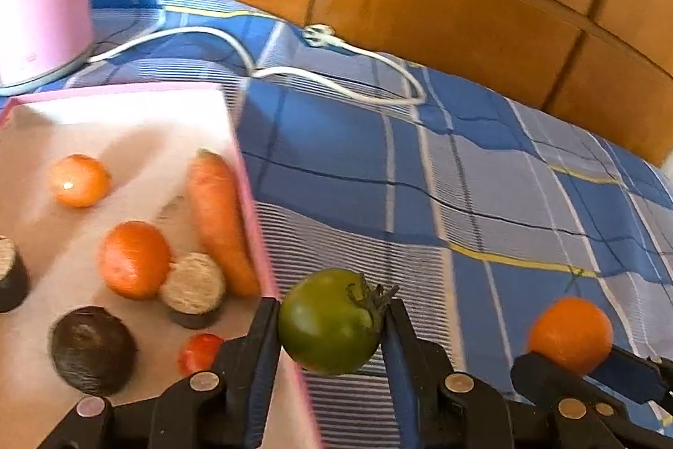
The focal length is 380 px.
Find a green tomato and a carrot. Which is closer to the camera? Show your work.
Green tomato: pixel (329, 320), depth ≈ 10.0 cm
Carrot: pixel (220, 219), depth ≈ 20.1 cm
Comparison: 10.0 < 20.1
Answer: green tomato
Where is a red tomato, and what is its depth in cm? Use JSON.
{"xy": [198, 349], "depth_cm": 14.8}
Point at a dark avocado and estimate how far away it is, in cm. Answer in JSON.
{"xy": [92, 349], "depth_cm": 13.2}
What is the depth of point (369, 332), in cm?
10.3
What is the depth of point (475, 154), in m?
0.36
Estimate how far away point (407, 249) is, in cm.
25.5
